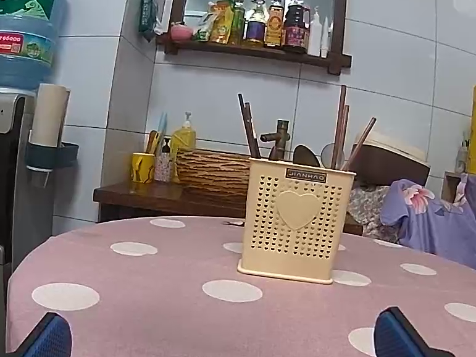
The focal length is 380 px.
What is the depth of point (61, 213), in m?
1.170
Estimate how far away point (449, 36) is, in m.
1.334
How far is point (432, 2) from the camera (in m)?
1.318
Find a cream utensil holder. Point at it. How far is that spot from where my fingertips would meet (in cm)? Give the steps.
Where the fingertips would meet: at (221, 303), depth ≈ 13.1 cm
Cream utensil holder: at (296, 222), depth ≈ 48.9 cm
Ahead = object depth - fingertip depth = 48.9 - 13.1 = 35.8 cm
Right of the fingertips ≈ 9.8 cm
Down from the fingertips ≈ -1.1 cm
Distance = sqrt(ahead^2 + right^2 + down^2) = sqrt(35.8^2 + 9.8^2 + (-1.1)^2) = 37.1 cm
